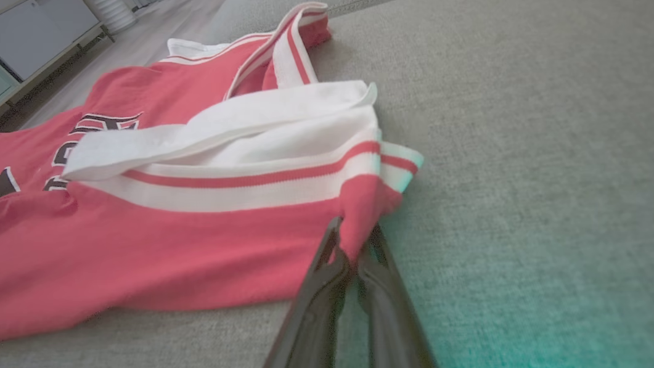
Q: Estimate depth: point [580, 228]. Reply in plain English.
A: It's 8.2 centimetres away.
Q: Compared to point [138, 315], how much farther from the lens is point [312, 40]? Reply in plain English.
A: My estimate is 10.3 centimetres.
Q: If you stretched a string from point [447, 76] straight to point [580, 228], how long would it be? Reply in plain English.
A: About 9.4 centimetres apart.
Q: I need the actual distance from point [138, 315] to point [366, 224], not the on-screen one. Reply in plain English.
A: About 9.0 centimetres apart.
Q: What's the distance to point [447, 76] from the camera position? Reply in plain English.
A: Roughly 14.7 centimetres from the viewpoint.
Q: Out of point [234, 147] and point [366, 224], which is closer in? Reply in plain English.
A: It's point [366, 224].
